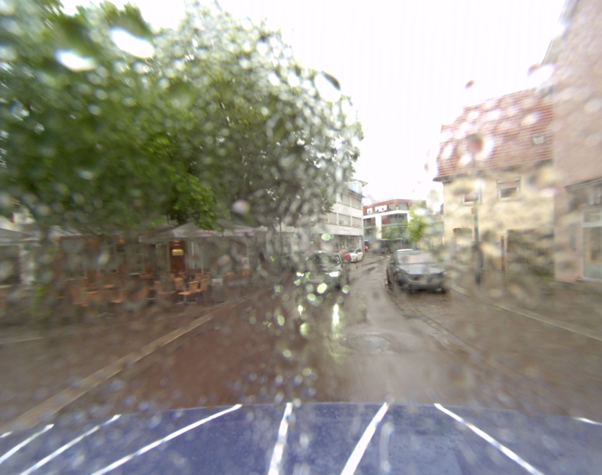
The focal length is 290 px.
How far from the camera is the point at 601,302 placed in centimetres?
781

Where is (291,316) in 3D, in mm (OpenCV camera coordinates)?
(-305, 2260, 7977)

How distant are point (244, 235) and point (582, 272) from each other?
11121 millimetres

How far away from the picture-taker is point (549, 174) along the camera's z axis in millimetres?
16568

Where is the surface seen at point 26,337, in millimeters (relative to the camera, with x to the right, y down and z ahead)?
(-6099, 2210, 5976)

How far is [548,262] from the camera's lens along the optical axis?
12421 mm

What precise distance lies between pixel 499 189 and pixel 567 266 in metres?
10.2

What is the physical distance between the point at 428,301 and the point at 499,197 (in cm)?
1201

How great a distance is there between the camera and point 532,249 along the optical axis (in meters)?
12.8

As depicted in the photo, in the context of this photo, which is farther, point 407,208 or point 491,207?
point 407,208

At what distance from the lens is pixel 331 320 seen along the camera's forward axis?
7.30m

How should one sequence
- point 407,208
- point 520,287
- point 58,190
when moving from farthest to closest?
point 407,208
point 520,287
point 58,190

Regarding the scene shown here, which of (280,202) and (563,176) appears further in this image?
(280,202)

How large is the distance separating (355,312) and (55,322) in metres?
8.20

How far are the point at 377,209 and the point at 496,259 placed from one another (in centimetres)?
6574

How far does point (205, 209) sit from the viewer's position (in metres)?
8.61

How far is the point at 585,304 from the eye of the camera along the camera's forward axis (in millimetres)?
8316

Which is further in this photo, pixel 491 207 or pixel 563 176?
pixel 491 207

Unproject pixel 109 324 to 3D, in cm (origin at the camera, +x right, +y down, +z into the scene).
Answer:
(-493, 222, 700)

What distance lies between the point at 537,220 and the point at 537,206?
79 centimetres

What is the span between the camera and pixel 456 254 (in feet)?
60.6

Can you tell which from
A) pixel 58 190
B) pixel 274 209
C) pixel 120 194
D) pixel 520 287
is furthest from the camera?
pixel 274 209

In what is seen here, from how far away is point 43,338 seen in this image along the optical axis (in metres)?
5.85
